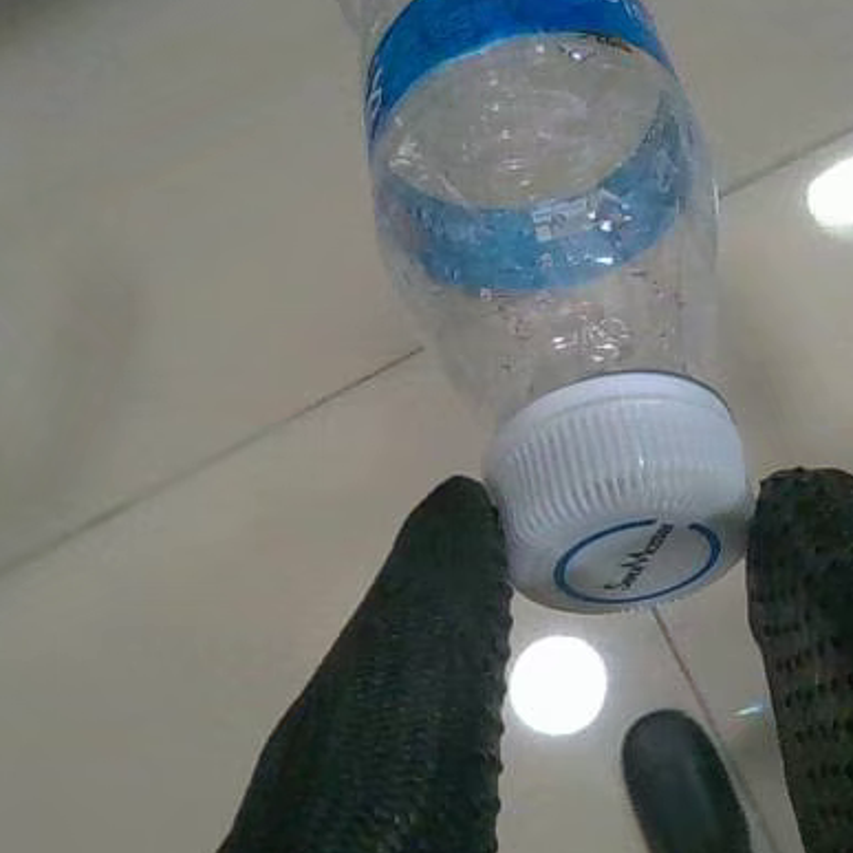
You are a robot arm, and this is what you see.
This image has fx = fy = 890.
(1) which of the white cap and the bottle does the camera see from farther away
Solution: bottle
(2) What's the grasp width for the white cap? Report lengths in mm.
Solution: 26
